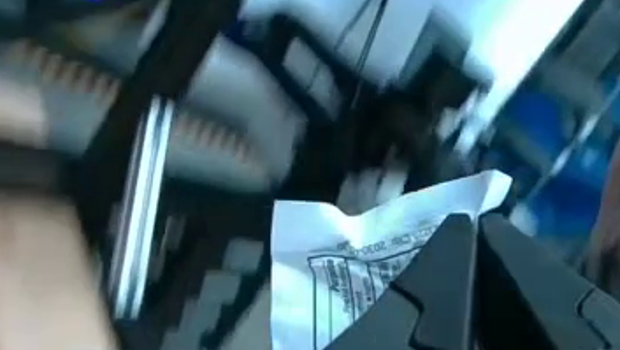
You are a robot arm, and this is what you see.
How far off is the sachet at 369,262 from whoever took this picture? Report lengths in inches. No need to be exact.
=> Roughly 4 in
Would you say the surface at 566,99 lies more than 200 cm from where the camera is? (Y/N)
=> Y
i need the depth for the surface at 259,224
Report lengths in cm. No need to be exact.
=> Roughly 67 cm
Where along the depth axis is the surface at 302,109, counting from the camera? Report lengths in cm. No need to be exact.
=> Roughly 68 cm
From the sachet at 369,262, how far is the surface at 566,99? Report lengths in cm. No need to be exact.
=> Roughly 351 cm
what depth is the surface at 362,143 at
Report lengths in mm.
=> Roughly 667 mm
